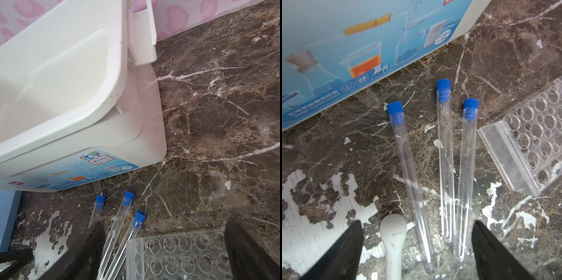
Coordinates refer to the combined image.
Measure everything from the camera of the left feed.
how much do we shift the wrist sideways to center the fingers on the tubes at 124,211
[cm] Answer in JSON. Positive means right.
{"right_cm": -5.9}

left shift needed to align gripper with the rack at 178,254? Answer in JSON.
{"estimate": false}

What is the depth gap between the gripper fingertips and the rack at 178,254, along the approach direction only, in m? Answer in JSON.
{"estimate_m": 0.057}

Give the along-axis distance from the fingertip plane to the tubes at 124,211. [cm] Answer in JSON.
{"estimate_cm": 11.5}

